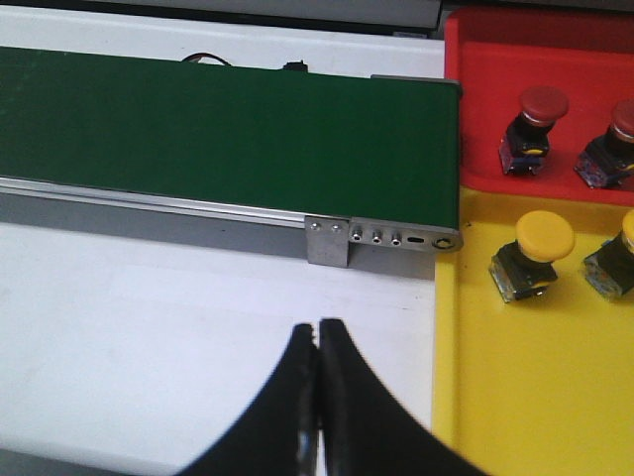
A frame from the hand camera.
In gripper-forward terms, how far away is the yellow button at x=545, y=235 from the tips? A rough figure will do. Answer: 21 cm
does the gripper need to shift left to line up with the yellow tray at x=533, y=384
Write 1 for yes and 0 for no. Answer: 0
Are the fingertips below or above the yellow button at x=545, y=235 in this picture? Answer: below
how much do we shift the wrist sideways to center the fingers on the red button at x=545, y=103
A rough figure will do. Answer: 18 cm to the right
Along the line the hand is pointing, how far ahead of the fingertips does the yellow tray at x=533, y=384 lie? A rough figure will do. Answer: 19 cm
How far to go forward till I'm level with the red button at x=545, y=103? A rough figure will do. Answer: 30 cm
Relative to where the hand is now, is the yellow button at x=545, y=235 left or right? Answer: right
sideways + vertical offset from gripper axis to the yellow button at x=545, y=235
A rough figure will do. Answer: 15 cm to the right; 5 cm down
